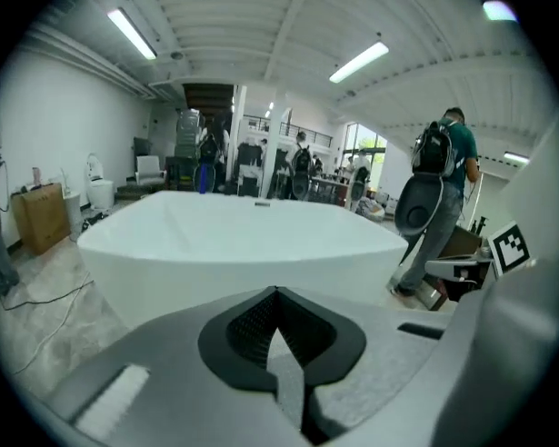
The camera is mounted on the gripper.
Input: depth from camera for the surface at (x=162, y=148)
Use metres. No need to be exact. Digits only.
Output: 2.9
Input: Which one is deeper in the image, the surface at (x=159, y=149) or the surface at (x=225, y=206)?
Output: surface at (x=159, y=149)
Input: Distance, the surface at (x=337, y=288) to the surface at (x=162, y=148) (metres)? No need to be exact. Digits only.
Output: 4.9
